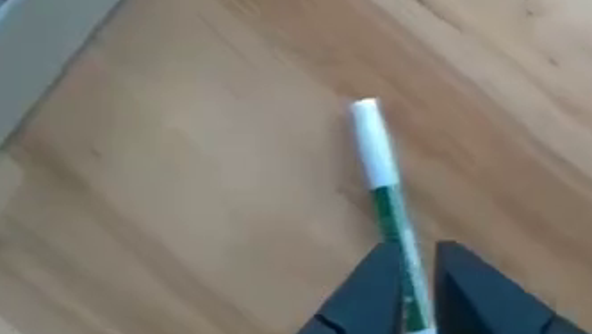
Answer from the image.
Q: What is the distance between the camera and point (254, 158), in centimetres? Round it. Number only.
A: 20
Q: How far back from the lens is point (93, 25), in centimetres? Round it. Number only.
A: 21
Q: Looking at this photo, what's the depth of point (307, 302), in centimetres? Round it. Number only.
A: 20
Q: depth of point (336, 202)
Answer in centimetres. Round it. Number only.
A: 20
Q: What is the Euclidean distance between point (564, 181) and point (336, 202), in centimetres? Round it. Number only.
A: 8
Q: Depth of point (564, 181) from the viewer, in centimetres? Round it. Number only.
A: 19
